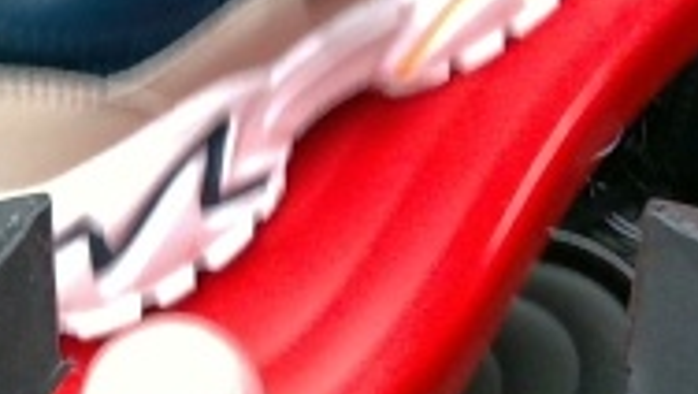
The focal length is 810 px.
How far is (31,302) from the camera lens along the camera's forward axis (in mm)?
86

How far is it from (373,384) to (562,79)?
0.079 m

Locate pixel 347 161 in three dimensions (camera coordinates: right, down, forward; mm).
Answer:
(-1, -8, 191)

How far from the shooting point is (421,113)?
191 mm

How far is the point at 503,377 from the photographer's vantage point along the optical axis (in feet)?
1.156

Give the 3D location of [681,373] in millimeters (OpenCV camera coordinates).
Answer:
(36, 19, 93)

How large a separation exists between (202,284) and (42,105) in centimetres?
5.7

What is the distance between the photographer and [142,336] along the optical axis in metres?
0.130

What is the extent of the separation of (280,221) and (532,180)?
5.7 centimetres

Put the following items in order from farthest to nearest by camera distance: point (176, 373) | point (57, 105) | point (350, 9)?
point (350, 9), point (57, 105), point (176, 373)

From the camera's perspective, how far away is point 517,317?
1.201ft

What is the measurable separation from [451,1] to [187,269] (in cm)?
8.4

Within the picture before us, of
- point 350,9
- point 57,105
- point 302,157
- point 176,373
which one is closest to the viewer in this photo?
point 176,373

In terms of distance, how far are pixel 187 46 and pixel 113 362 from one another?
61 millimetres

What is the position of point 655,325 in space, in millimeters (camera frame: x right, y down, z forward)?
(35, 15, 97)

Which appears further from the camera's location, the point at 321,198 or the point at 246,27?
the point at 321,198

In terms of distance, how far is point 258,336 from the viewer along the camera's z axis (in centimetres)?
17.0

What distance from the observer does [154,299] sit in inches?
6.98

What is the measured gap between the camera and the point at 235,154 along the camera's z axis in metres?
0.175

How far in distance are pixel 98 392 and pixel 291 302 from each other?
0.055 meters

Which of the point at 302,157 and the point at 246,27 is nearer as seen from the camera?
the point at 246,27

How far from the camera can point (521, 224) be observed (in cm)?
16.9
